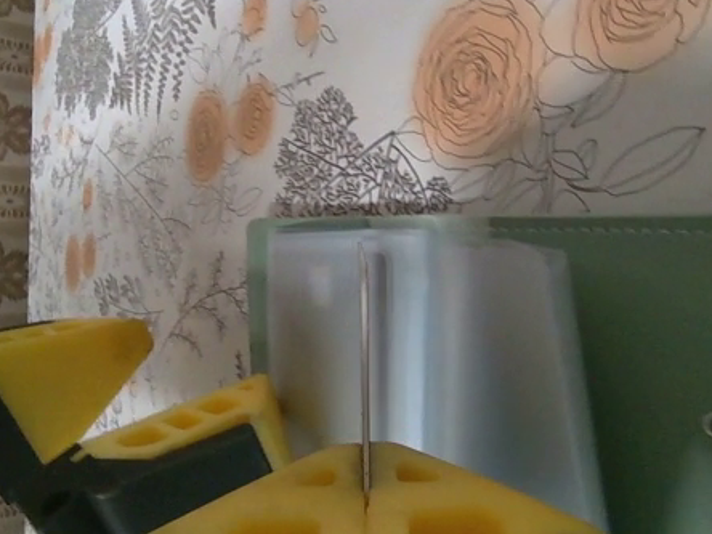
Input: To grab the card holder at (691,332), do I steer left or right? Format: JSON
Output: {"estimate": "right"}
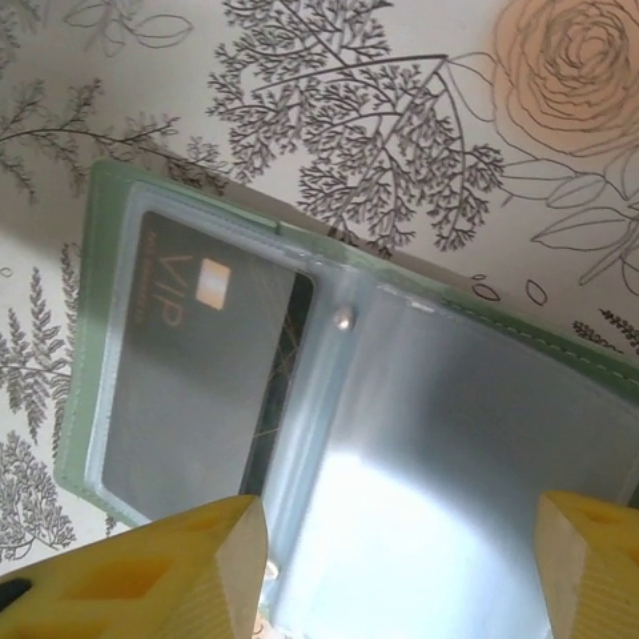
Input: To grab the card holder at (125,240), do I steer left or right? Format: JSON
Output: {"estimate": "left"}
